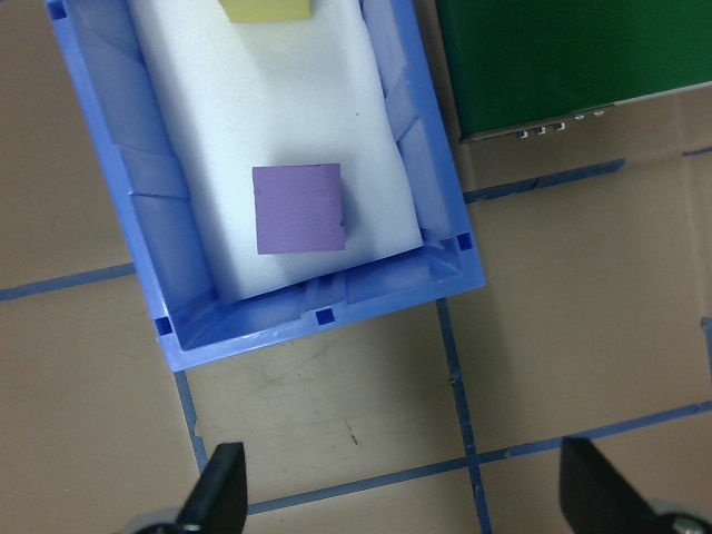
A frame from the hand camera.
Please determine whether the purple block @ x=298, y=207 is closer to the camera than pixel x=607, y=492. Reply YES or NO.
NO.
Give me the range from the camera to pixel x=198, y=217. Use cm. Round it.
It's roughly 40 cm from the lens.
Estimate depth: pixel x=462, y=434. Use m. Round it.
Around 0.47 m.
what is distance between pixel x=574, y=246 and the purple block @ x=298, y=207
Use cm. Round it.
About 25 cm.
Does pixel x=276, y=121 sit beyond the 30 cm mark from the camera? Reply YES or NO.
YES.
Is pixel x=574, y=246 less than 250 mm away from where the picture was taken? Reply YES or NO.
NO.
